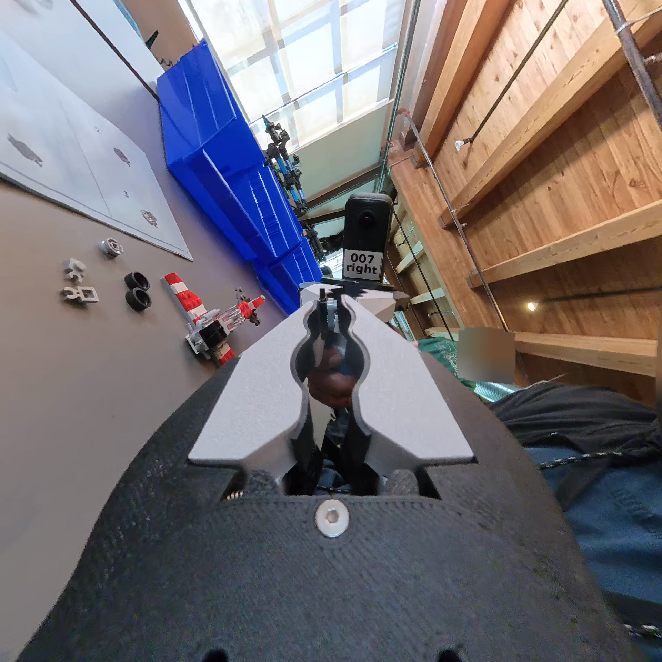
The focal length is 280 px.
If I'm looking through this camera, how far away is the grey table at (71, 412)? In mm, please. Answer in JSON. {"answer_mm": 118}
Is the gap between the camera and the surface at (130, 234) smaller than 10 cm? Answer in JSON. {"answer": false}
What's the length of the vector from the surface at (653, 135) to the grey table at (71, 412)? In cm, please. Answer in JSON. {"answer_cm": 341.7}
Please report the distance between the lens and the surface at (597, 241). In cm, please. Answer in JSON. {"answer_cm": 243.1}
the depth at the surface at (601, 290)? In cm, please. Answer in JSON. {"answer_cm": 296.9}
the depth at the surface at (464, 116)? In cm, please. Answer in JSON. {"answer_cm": 374.8}
